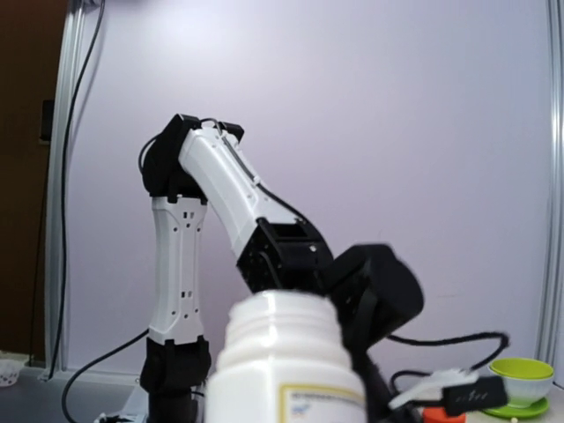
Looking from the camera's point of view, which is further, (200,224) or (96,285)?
(96,285)

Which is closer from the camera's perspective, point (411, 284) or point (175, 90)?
point (411, 284)

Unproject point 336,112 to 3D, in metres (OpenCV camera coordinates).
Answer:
(0.114, -0.193, 0.858)

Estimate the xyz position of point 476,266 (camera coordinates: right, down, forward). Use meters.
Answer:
(0.417, 0.115, 0.893)

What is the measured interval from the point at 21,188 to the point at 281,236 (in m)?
1.091

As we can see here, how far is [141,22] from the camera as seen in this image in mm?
818

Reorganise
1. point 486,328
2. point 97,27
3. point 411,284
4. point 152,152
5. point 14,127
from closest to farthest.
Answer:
point 411,284, point 152,152, point 97,27, point 486,328, point 14,127

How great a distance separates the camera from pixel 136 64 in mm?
816

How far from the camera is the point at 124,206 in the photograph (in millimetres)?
813

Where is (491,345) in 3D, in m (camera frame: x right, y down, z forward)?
(0.463, 0.289, 0.898)

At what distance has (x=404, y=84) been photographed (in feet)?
2.862

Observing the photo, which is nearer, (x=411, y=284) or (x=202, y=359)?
(x=411, y=284)

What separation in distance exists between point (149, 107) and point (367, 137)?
0.422 metres

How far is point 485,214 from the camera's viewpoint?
2.937 feet

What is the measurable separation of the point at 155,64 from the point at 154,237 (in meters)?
0.329

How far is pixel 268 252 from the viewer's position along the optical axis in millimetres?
397

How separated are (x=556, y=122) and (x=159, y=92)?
0.856m

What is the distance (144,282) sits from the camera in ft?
2.683

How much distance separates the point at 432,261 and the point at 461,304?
117mm

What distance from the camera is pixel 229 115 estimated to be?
0.835 m

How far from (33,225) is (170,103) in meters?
0.587

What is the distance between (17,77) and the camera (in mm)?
1243

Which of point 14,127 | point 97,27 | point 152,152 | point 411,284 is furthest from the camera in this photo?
point 14,127
